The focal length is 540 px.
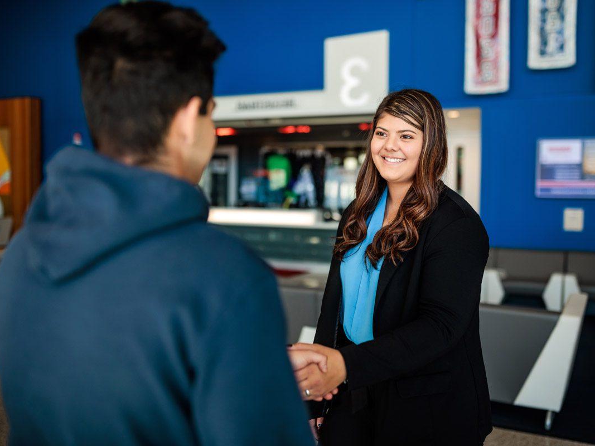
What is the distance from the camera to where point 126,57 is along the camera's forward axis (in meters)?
0.69

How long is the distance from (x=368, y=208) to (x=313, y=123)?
592 centimetres

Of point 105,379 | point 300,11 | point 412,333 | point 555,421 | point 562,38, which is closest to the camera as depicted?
point 105,379

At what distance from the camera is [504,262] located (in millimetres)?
6524

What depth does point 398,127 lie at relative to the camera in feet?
5.05

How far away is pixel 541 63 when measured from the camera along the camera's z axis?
20.0 ft

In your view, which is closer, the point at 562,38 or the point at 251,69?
the point at 562,38

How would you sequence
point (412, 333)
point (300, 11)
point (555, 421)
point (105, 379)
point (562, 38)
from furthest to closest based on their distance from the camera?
point (300, 11) > point (562, 38) > point (555, 421) > point (412, 333) > point (105, 379)

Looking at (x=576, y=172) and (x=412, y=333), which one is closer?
(x=412, y=333)

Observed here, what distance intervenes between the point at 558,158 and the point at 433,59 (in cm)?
189

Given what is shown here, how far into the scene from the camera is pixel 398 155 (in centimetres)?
155

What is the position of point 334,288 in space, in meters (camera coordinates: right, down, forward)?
(0.11, 0.20, 1.61)

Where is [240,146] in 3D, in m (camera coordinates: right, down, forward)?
(-1.06, -1.41, 9.99)

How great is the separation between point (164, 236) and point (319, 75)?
272 inches

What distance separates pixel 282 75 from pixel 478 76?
8.72 ft

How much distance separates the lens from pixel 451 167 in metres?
7.11

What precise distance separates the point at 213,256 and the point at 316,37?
7096 mm

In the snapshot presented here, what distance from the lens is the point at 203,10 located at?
8.15 m

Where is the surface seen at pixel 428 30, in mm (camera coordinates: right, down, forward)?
(1613, -2364, 6615)

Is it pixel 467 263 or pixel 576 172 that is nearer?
pixel 467 263

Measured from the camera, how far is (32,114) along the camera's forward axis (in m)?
9.40

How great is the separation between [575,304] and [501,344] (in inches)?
22.7

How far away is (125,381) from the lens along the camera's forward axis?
639 millimetres
